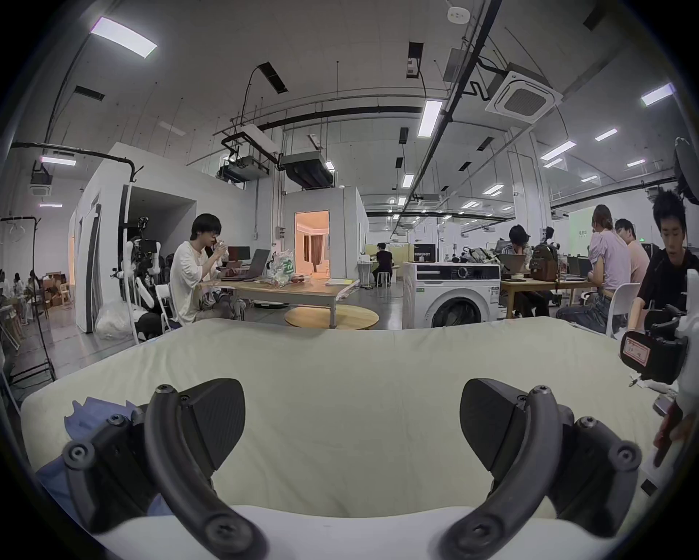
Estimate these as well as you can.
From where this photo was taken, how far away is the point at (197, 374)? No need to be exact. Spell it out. forty-three centimetres
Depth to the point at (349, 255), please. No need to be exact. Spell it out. six hundred eighteen centimetres
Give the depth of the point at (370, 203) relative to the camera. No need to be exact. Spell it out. seven hundred sixty-four centimetres
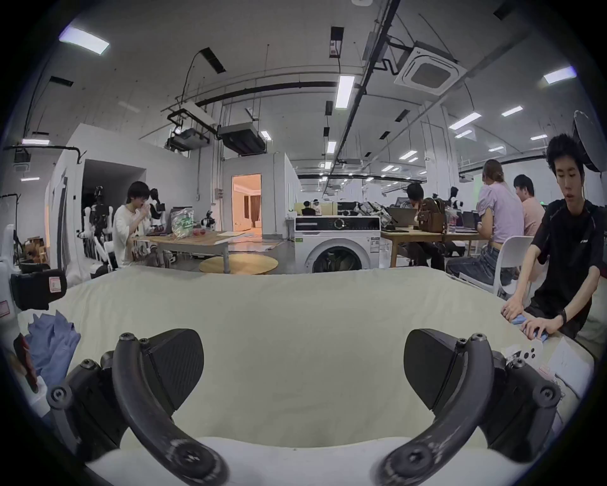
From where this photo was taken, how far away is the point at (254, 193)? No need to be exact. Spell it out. six hundred forty-one centimetres
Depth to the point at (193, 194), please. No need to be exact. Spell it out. five hundred twenty centimetres
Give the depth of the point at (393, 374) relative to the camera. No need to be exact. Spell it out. twenty-four centimetres
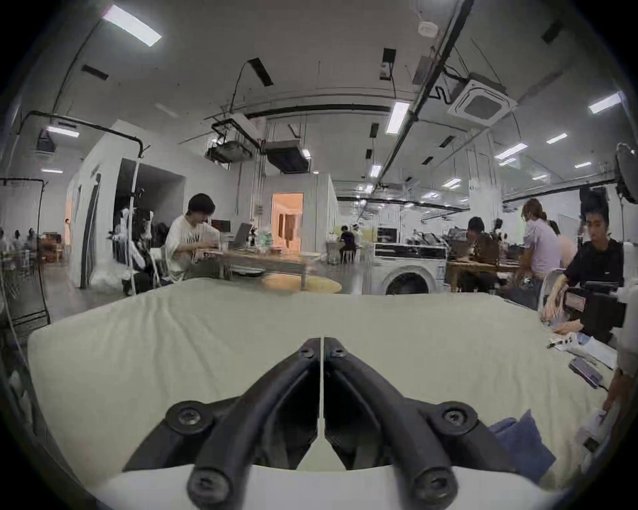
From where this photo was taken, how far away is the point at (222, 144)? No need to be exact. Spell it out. four hundred forty-one centimetres
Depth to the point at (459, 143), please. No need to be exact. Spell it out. five hundred fourteen centimetres
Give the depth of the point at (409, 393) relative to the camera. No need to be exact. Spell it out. twenty-eight centimetres
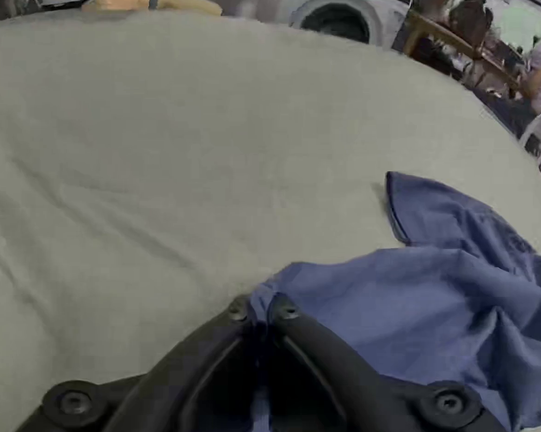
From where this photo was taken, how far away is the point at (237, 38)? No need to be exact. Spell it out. forty-six centimetres
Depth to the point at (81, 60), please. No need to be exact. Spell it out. twenty-nine centimetres
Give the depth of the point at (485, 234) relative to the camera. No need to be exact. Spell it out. twenty-two centimetres
